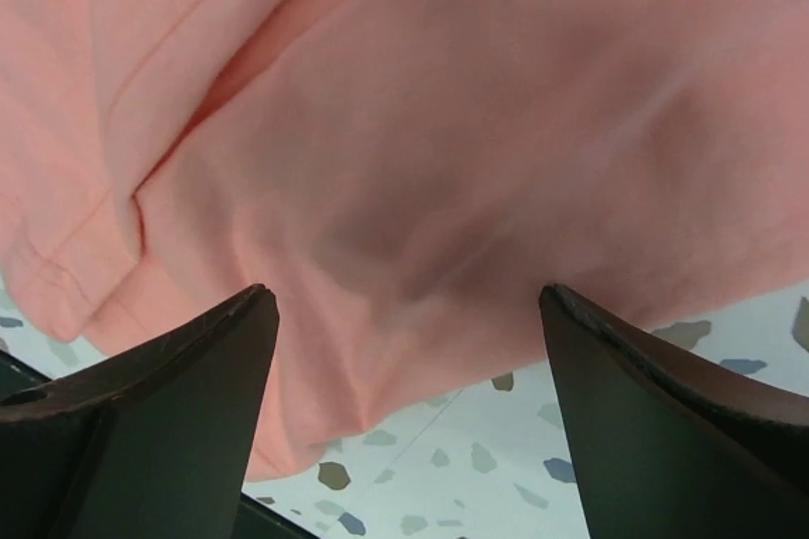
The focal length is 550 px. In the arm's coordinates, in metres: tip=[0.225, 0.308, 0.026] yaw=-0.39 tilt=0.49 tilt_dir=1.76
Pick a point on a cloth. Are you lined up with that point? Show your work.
Cloth: at (405, 108)
Spot straight below the gripper: (420, 270)
Gap right in the picture ≈ -0.004 m
Gap up in the picture ≈ 0.048 m
Picture right, in the arm's axes = (cos(yaw), sin(yaw)) = (cos(-0.39), sin(-0.39)) = (0.925, -0.380)
Picture up, in the arm's axes = (-sin(yaw), cos(yaw)) = (0.380, 0.925)
Move = gap right · picture right + gap up · picture up = -0.004 · (0.925, -0.380) + 0.048 · (0.380, 0.925) = (0.015, 0.046) m
Goal = tip + move = (0.225, 0.308) + (0.015, 0.046) = (0.240, 0.354) m
Length of the move = √(0.015² + 0.046²) = 0.048 m
Lined up (within 0.02 m)? 0.048 ≥ 0.02, so no
